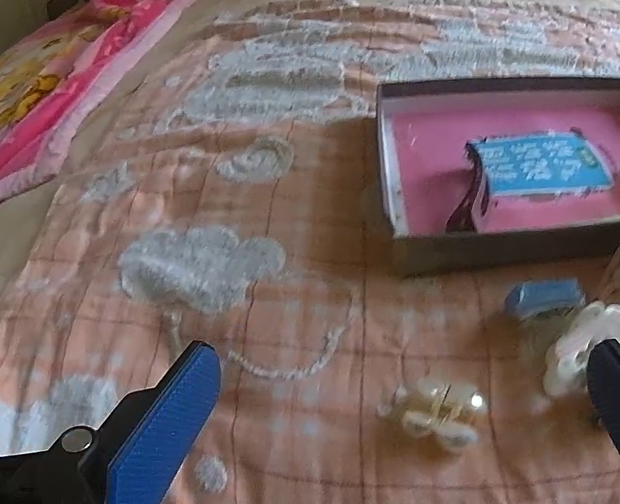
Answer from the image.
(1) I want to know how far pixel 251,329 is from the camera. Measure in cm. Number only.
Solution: 29.7
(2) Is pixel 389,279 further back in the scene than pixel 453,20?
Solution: No.
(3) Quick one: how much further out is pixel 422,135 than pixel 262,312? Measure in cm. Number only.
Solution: 11.5
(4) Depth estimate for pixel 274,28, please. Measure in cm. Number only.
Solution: 68.2
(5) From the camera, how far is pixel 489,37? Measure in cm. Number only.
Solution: 58.6
